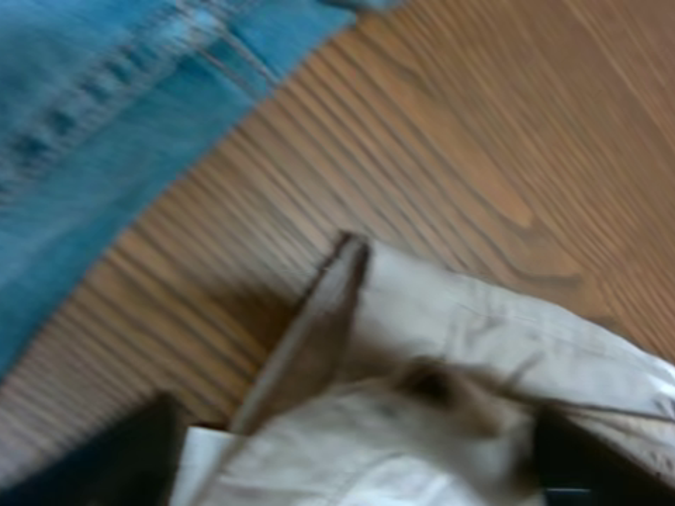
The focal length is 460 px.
**In this picture, how far from the camera is the spot at pixel 428,326?
1) 175 millimetres 2) 348 millimetres**
1

**Given 65 millimetres, is the spot at pixel 24,350 nearer the camera than that?
1) Yes 2) No**
2

**What's the z-distance of the spot at pixel 161,208 from the camera?
1) 330 millimetres 2) 159 millimetres 3) 229 millimetres 4) 110 millimetres**
2

**Quick sanity check: the spot at pixel 539,73 more than 100 millimetres out from the camera?
1) No 2) Yes**
2

**Which of these is closer to the viewer: the spot at pixel 135,335 or the spot at pixel 511,90?
1) the spot at pixel 511,90 2) the spot at pixel 135,335**
2

**the depth at the spot at pixel 234,475?
1) 113 millimetres 2) 78 millimetres 3) 233 millimetres 4) 162 millimetres**
4

